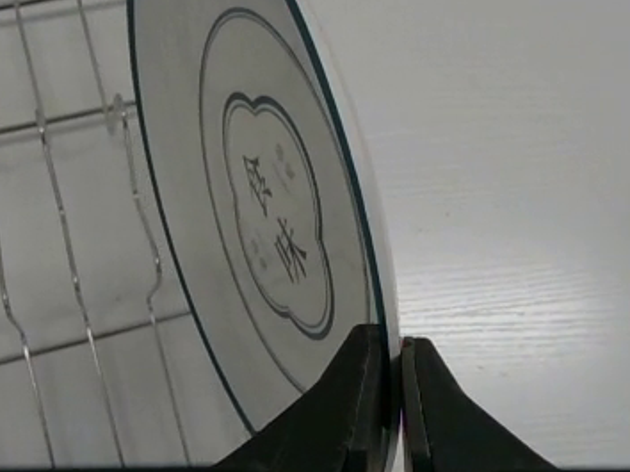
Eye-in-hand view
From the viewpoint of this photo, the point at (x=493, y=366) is 37.3 centimetres away.
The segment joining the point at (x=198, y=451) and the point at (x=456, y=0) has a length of 28.5 centimetres.
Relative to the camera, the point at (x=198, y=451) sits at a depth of 36.3 centimetres.
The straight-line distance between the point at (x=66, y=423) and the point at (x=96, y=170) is 12.9 centimetres.
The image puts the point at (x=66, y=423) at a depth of 36.3 centimetres.
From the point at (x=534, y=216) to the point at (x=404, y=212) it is 7.4 centimetres.
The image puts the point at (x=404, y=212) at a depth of 38.3 centimetres.
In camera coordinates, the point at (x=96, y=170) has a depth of 38.0 centimetres.
